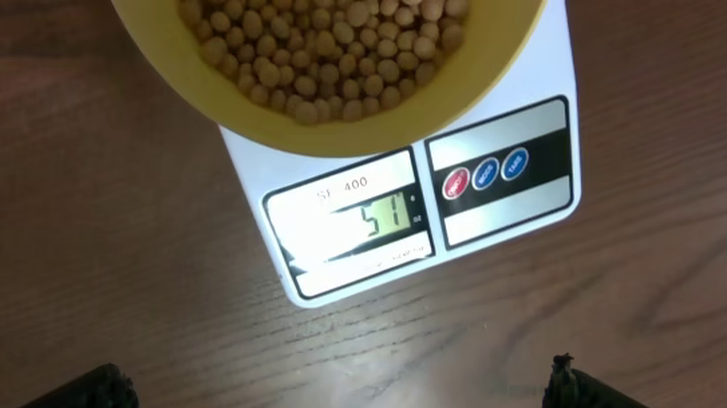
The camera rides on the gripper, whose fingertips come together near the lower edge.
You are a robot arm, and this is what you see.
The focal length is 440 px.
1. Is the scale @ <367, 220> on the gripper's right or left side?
Right.
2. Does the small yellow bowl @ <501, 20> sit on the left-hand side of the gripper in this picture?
No.
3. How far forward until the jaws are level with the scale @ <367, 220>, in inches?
4.3 inches.
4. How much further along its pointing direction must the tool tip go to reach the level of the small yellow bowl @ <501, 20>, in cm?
7.4 centimetres.
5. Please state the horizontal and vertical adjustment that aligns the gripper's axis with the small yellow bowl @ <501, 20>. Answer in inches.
Right 1.9 inches, up 2.9 inches.
